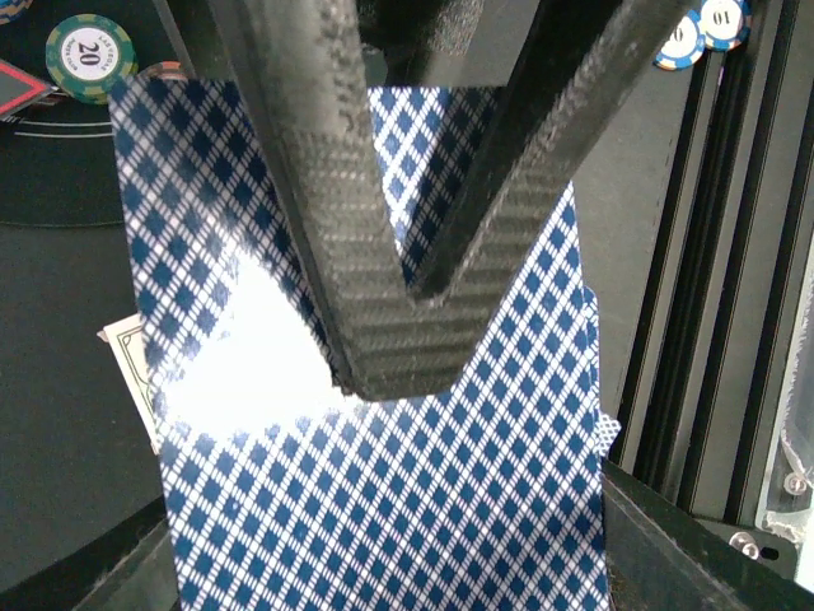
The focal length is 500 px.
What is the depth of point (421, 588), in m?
0.075
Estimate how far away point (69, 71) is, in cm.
23.6
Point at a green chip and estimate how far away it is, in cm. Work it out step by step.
Pixel: (89, 50)
Edge pixels: (60, 87), (119, 25)
Apparent size = √((119 - 60)² + (87 - 25)²) = 86 px
Real size ≈ 4.1 cm
Depth = focal length × real size / apparent size = 500 × 4.1 / 86 = 23.8 cm
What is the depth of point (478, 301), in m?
0.065
